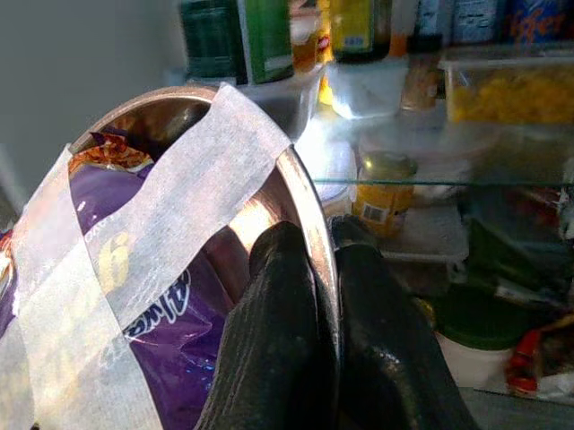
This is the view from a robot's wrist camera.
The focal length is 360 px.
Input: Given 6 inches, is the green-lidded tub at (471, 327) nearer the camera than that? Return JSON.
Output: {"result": false}
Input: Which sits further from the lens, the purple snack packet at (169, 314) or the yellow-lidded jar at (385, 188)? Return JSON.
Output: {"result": "yellow-lidded jar"}
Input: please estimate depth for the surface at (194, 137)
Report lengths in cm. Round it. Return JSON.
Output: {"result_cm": 11}
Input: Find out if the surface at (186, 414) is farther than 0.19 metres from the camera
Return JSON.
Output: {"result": false}
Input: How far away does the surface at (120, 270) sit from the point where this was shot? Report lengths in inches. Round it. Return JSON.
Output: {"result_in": 4}
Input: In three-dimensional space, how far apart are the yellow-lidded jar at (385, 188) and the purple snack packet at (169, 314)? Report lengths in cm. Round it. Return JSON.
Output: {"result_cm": 33}
